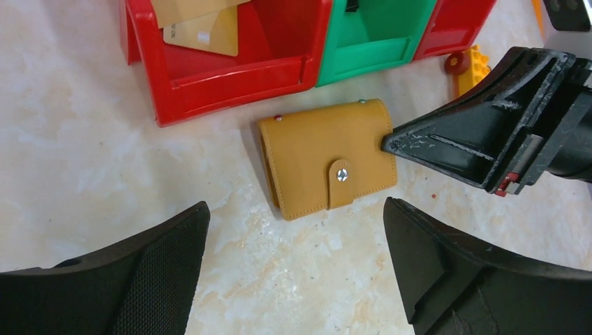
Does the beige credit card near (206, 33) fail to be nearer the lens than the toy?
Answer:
No
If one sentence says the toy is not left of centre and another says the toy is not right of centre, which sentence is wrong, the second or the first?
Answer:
The second
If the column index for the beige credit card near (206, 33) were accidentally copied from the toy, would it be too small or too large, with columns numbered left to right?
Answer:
Too large
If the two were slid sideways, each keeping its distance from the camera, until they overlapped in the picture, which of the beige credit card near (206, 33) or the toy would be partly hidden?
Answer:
The toy
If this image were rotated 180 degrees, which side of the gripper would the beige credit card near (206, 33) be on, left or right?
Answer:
Right
